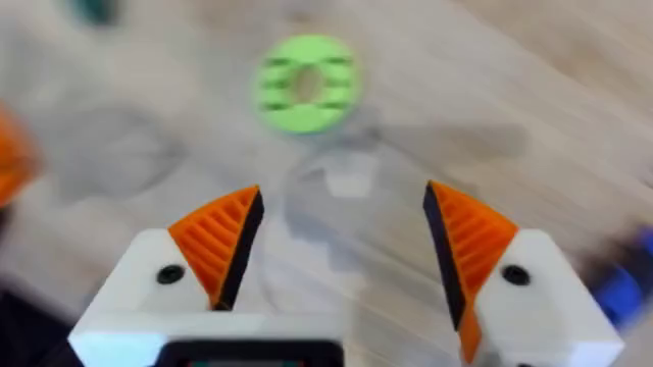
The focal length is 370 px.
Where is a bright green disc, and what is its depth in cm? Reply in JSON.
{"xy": [316, 52], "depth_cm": 33.4}
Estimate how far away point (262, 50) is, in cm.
35.5
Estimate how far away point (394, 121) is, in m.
0.355
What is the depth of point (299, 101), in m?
0.343
